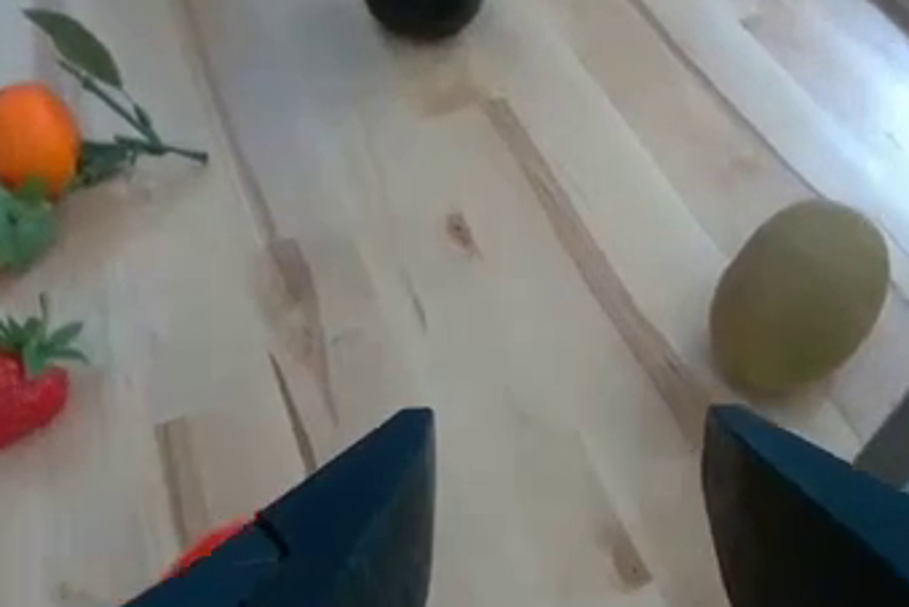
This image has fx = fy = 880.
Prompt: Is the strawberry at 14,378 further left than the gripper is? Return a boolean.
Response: True

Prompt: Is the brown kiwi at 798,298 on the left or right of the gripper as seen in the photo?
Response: My answer: right.

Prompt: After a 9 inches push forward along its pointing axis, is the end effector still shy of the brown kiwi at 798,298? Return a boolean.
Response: False

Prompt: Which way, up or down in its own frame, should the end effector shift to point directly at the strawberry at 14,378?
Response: It's down.

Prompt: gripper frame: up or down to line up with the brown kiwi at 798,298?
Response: Shift down.

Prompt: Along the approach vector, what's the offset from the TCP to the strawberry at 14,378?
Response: 15.3 centimeters more.

